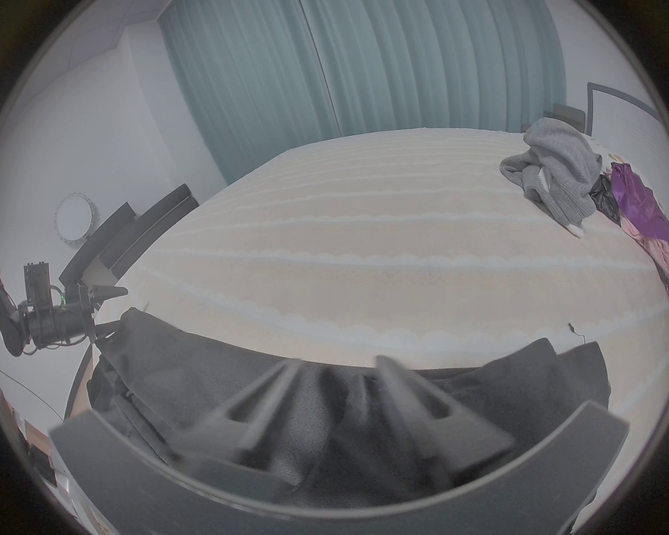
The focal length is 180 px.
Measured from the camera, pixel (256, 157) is 1.57 m away.
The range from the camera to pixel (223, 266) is 0.24 m.
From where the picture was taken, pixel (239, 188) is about 0.61 m away.
